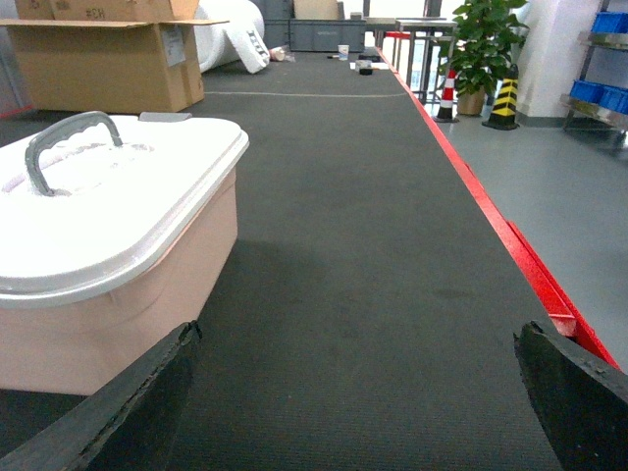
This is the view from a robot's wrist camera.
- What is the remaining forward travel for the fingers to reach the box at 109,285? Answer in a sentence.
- Looking down the gripper's axis, the fingertips are behind the box at 109,285 by 11.1 centimetres.
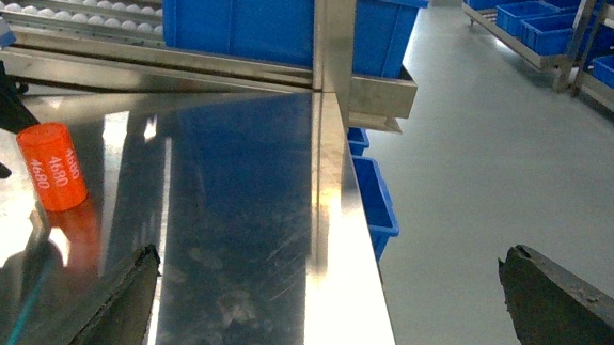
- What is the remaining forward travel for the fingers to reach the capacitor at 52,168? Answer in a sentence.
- Looking down the gripper's axis, the fingertips are behind the capacitor at 52,168 by 27.9 centimetres.
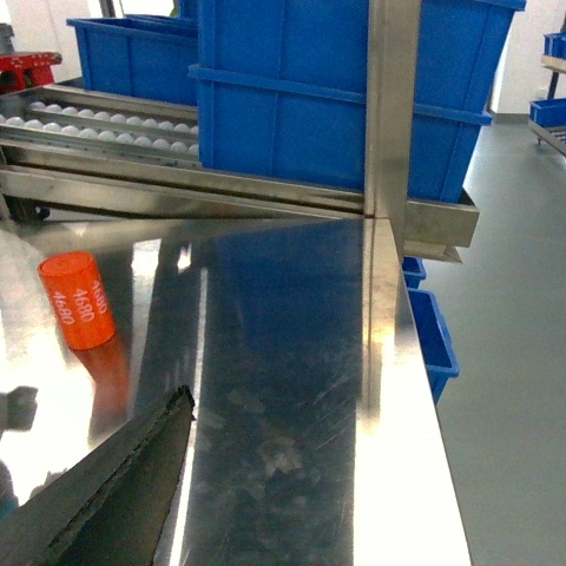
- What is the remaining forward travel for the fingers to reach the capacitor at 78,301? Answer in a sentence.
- Looking down the gripper's axis, the fingertips are behind the capacitor at 78,301 by 28.1 centimetres.
